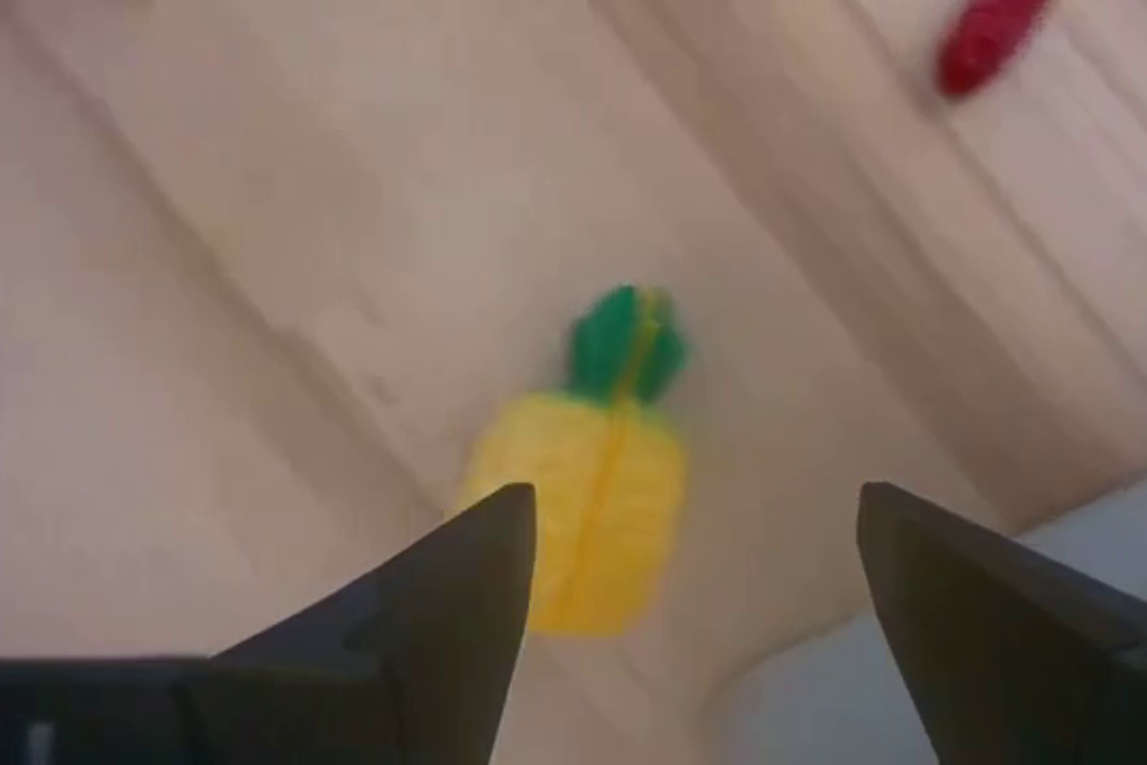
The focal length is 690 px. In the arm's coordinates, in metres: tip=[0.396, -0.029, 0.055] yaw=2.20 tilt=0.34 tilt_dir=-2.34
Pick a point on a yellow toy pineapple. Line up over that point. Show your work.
Yellow toy pineapple: pixel (585, 500)
Where the gripper would land: (700, 452)
Error right in the picture ≈ -0.024 m
Error up in the picture ≈ -0.005 m
Picture right, in the arm's axes = (cos(yaw), sin(yaw)) = (cos(2.20), sin(2.20)) = (-0.589, 0.808)
Picture up, in the arm's axes = (-sin(yaw), cos(yaw)) = (-0.808, -0.589)
Move = error right · picture right + error up · picture up = -0.024 · (-0.589, 0.808) + (-0.005) · (-0.808, -0.589) = (0.018, -0.016) m
Goal = tip + move = (0.396, -0.029) + (0.018, -0.016) = (0.414, -0.045) m
Length of the move = √(0.018² + (-0.016)²) = 0.024 m
Lined up to begin with (within 0.02 m)? 0.024 ≥ 0.02, so no
